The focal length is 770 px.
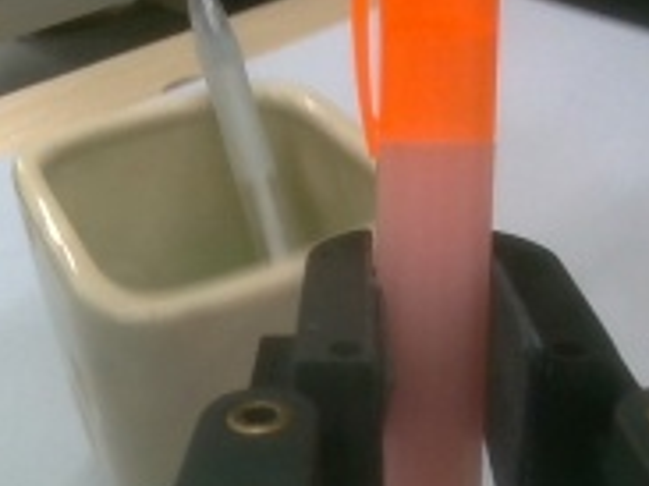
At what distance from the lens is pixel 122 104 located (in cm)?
48.2

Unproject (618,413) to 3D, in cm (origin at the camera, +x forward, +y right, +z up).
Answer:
(7.0, 2.7, -1.6)

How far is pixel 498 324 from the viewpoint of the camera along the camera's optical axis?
0.09 m

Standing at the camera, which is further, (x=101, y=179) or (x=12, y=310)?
(x=12, y=310)

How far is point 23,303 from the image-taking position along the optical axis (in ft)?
0.99

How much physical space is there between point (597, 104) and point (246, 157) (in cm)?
30.8

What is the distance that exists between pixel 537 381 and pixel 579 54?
0.47 meters

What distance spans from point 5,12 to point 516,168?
1.43 meters

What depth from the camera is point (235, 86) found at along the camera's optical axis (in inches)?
7.82

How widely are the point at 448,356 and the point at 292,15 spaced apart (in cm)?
55.0

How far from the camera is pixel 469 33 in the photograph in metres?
0.08

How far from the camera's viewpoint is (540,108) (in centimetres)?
44.2

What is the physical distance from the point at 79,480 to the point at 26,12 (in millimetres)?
1536

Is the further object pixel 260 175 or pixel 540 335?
pixel 260 175

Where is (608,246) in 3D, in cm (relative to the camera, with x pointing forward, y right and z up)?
(33.9, 12.7, -0.2)

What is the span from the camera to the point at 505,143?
1.344ft

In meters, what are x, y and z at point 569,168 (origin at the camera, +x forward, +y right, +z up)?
(0.389, 0.125, 0.038)

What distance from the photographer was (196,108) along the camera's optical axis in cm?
20.8

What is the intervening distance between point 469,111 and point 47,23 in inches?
67.19

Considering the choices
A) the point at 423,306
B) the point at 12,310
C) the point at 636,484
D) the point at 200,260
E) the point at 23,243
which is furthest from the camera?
the point at 23,243

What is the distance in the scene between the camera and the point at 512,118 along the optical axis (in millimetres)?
431

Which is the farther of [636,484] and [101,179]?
[101,179]

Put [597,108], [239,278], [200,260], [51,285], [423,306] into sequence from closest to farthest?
[423,306], [239,278], [51,285], [200,260], [597,108]
